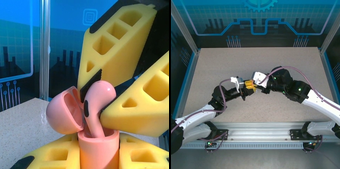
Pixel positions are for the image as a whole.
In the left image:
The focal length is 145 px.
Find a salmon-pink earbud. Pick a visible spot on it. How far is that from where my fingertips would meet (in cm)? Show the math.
Where the fingertips would meet: at (99, 141), depth ≈ 9.3 cm
Salmon-pink earbud: at (97, 107), depth ≈ 6.8 cm
Ahead = object depth − fingertip depth = 6.8 − 9.3 = -2.5 cm
Right of the fingertips ≈ -0.2 cm
Down from the fingertips ≈ -2.5 cm
Total distance = √(ahead² + right² + down²) = √((-2.5)² + (-0.2)² + (-2.5)²) = 3.5 cm
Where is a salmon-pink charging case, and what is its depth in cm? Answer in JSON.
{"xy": [98, 153], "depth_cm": 6.6}
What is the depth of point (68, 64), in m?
0.810
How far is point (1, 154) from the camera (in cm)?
43.3
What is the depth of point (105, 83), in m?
0.069
